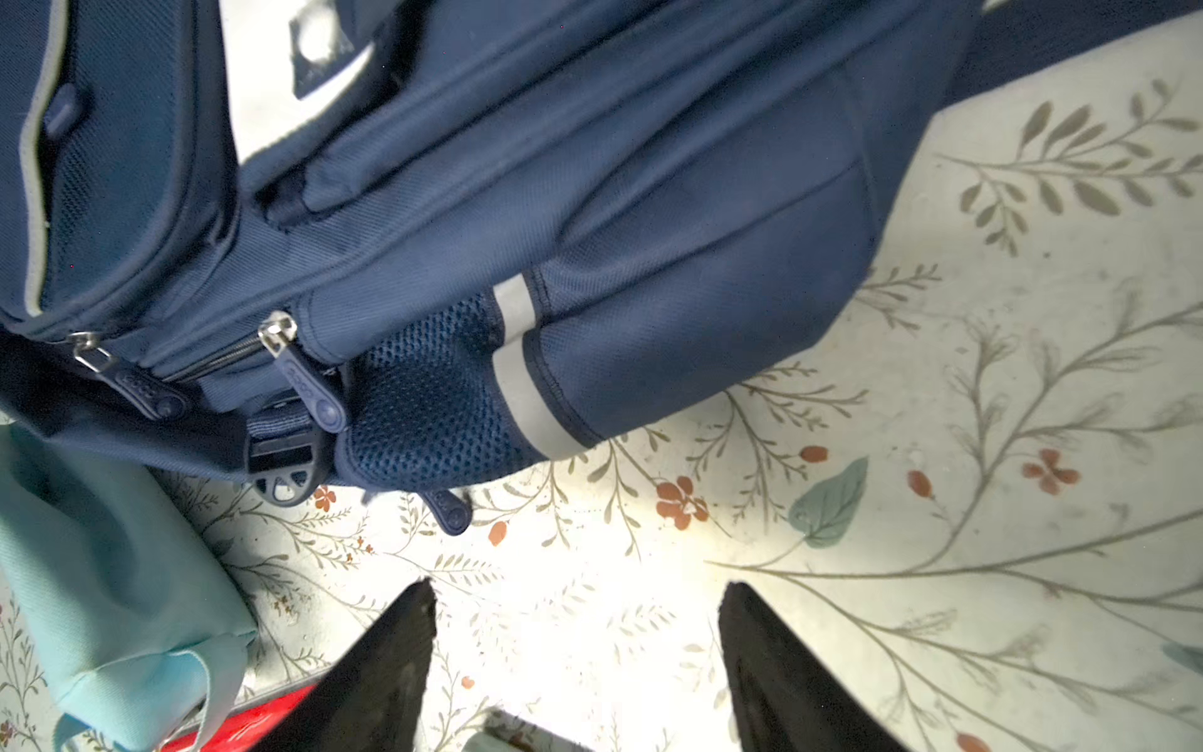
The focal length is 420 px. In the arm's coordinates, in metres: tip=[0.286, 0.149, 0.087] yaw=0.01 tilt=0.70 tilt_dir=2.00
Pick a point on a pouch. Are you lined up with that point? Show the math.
Pouch: at (98, 572)
Going straight down, the gripper lands at: (639, 536)
Offset right in the image ≈ -0.227 m
Offset up in the image ≈ -0.018 m
Image right, in the arm's axes = (cos(yaw), sin(yaw)) = (cos(0.01), sin(0.01)) = (1.000, 0.010)
Image up, in the arm's axes = (-sin(yaw), cos(yaw)) = (-0.010, 1.000)
Move = offset right * image right + offset up * image up = -0.227 * (1.000, 0.010) + (-0.018) * (-0.010, 1.000) = (-0.227, -0.020) m
Goal = tip + move = (0.286, 0.149) + (-0.227, -0.020) = (0.059, 0.129) m
Length of the move = sqrt((-0.227)^2 + (-0.020)^2) = 0.228 m
Lined up (within 0.02 m)? 0.228 >= 0.02, so no
